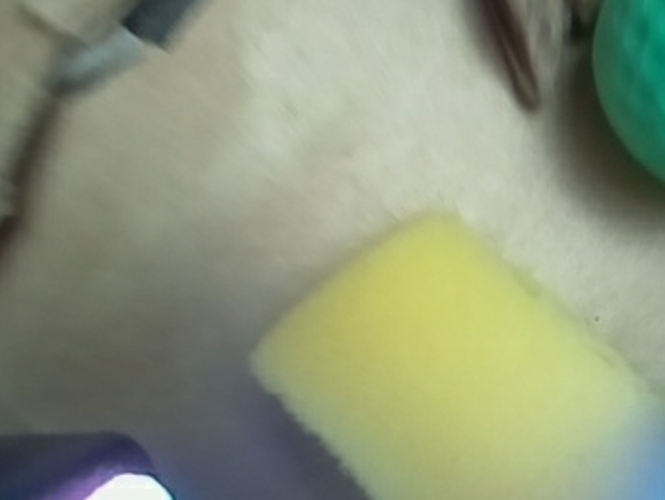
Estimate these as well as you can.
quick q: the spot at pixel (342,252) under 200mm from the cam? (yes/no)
yes
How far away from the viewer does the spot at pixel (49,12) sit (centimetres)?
8.6cm
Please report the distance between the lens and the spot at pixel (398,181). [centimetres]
9.0cm
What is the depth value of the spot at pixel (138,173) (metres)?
0.090m
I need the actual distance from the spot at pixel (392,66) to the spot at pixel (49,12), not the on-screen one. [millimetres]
47mm
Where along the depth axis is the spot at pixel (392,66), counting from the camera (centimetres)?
8.9cm
